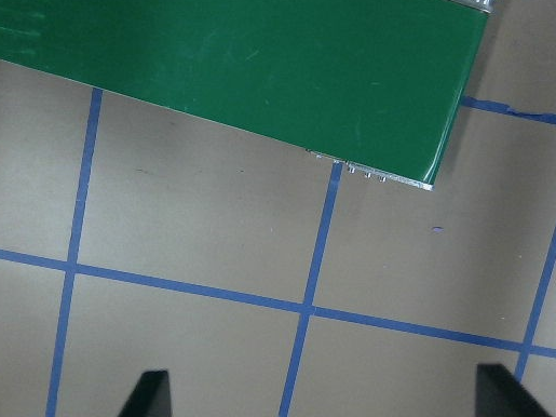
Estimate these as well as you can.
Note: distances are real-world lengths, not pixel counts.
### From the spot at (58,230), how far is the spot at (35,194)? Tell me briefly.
4 cm or so.

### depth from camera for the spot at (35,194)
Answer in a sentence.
I'd estimate 50 cm.

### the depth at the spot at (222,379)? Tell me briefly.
Roughly 53 cm from the viewpoint.

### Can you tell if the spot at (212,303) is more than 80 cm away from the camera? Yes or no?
no

